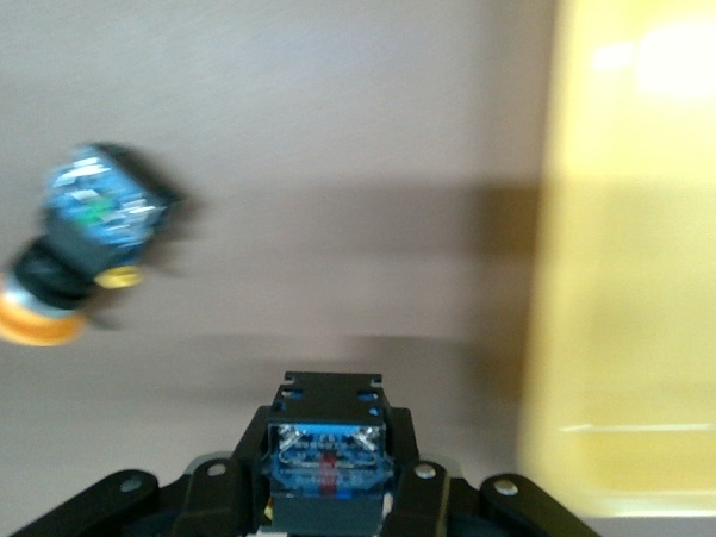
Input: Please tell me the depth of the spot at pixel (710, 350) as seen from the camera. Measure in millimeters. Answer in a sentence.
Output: The estimated depth of the spot at pixel (710, 350) from the camera is 205 millimetres.
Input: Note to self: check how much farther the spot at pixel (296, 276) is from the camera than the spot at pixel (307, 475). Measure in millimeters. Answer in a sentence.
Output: In this image, the spot at pixel (296, 276) is behind the spot at pixel (307, 475) by roughly 68 millimetres.
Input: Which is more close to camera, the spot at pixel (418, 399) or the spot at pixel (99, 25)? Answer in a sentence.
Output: Weighing the spot at pixel (418, 399) against the spot at pixel (99, 25) for camera distance, the nearer is the spot at pixel (99, 25).
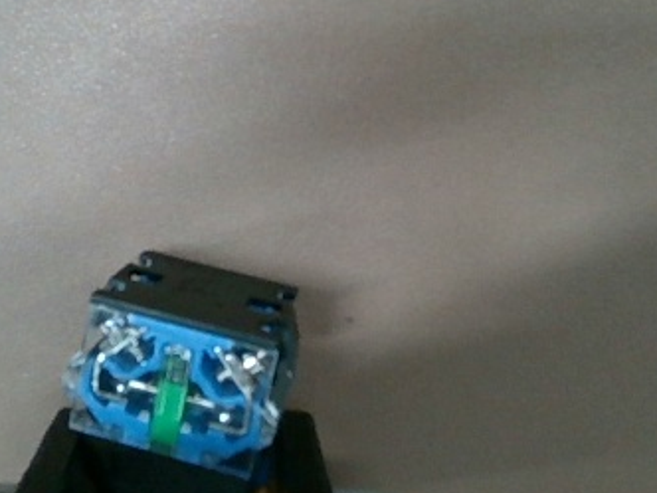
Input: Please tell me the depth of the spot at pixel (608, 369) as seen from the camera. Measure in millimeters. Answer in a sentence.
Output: The estimated depth of the spot at pixel (608, 369) from the camera is 155 millimetres.
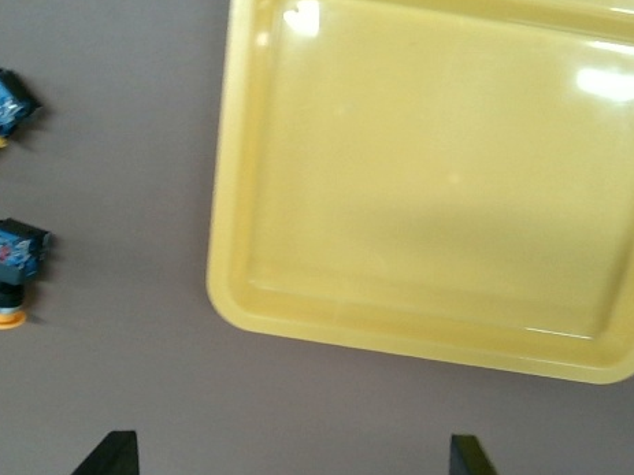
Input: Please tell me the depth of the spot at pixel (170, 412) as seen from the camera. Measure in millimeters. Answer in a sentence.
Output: The estimated depth of the spot at pixel (170, 412) from the camera is 453 millimetres.
